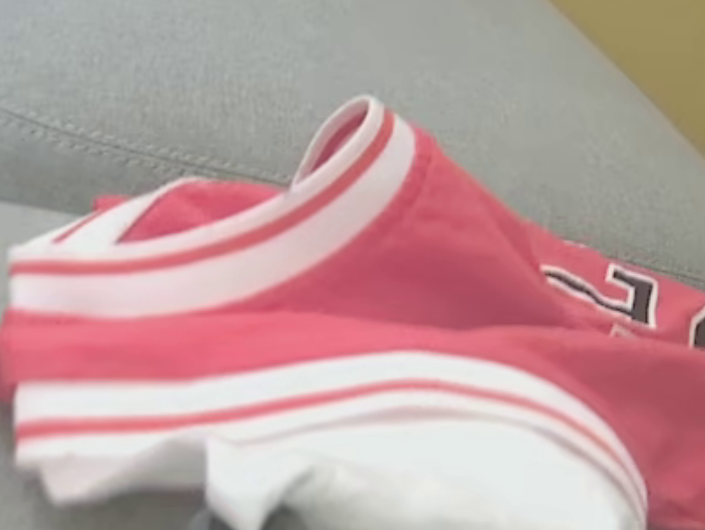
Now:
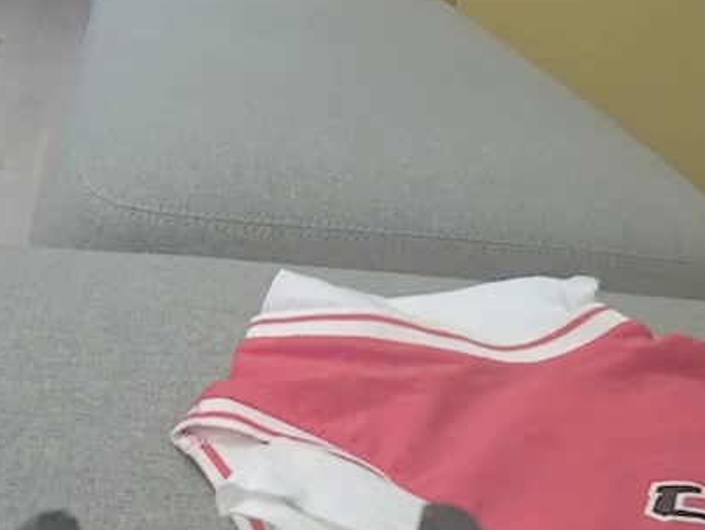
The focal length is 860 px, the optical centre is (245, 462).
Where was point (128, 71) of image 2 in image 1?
out of view
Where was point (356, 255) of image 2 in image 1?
hidden
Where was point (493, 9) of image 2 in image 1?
out of view
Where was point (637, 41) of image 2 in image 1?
out of view
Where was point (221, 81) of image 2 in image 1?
out of view
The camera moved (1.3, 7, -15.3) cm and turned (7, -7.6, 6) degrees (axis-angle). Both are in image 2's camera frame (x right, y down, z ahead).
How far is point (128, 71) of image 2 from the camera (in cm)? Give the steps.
In image 1: out of view, so can't triangulate
Depth by eye ~ 76.0 cm
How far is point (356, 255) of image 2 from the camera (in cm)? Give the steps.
In image 1: hidden, so can't triangulate
Depth by eye ~ 58.6 cm
